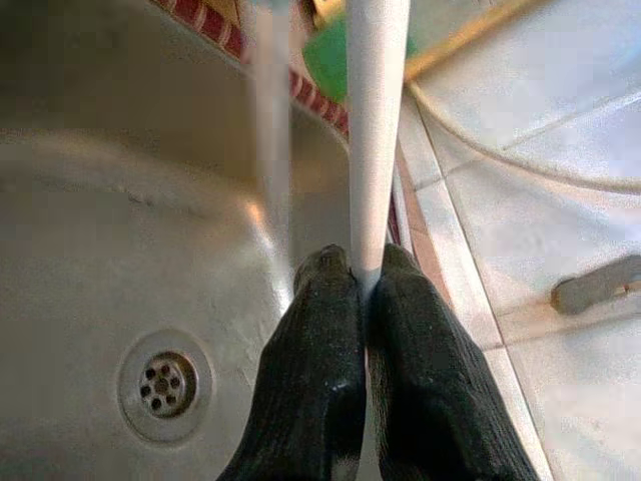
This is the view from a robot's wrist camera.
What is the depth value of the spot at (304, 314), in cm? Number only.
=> 6.7
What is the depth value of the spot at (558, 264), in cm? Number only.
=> 37.2
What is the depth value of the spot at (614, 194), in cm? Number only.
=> 35.5
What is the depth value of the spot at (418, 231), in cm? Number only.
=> 42.2
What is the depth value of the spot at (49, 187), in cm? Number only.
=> 29.4
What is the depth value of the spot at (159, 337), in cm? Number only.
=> 31.9
